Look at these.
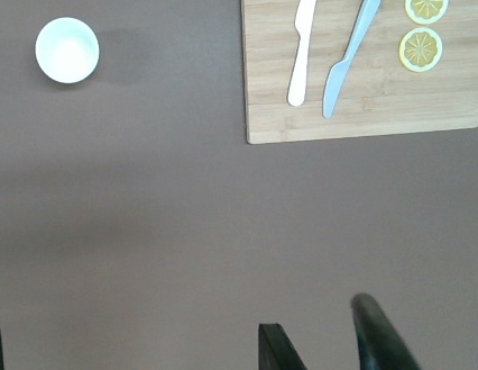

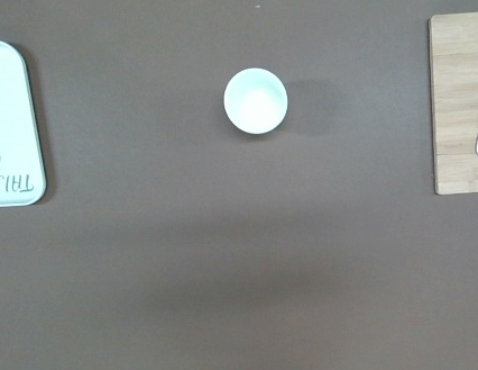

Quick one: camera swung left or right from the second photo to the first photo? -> right
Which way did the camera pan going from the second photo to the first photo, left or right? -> right
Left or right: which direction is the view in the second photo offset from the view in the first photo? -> left
